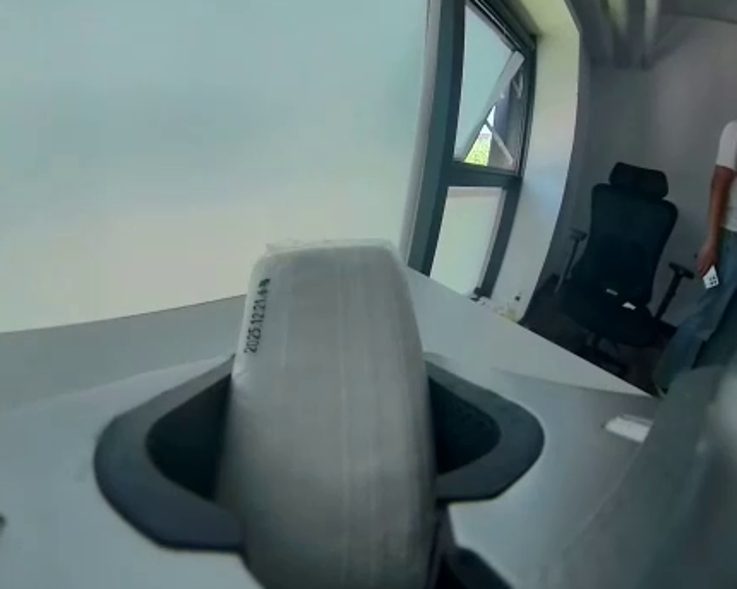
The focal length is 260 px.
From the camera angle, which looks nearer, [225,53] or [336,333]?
[336,333]

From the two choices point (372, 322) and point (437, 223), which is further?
point (437, 223)

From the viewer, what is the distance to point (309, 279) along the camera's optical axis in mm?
92

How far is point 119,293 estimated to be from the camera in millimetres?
432

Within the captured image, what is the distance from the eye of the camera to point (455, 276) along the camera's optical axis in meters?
1.493

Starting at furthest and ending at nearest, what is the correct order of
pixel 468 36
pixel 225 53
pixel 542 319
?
pixel 542 319 > pixel 468 36 > pixel 225 53

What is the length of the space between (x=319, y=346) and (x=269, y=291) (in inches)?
1.08

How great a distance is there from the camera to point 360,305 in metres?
0.089

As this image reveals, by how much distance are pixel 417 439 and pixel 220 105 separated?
2.018 feet

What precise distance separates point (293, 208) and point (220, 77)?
1.194 ft

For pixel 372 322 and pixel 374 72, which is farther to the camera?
pixel 374 72

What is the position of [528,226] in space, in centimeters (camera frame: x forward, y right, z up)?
(143.8, 97.5, 36.2)

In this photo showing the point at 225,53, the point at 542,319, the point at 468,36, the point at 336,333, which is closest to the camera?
the point at 336,333

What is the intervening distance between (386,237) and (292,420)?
2.946 ft

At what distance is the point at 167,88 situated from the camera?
0.298 metres

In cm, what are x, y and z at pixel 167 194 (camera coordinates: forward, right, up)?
(40.9, -41.7, 19.2)

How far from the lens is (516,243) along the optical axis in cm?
152.5

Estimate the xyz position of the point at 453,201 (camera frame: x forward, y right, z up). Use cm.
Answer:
(113.7, 40.3, 41.6)

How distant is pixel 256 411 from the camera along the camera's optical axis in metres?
0.073

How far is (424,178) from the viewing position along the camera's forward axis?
0.841 meters

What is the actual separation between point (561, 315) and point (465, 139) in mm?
1238

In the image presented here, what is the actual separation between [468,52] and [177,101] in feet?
4.235

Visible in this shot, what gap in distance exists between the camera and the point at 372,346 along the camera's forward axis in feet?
0.272
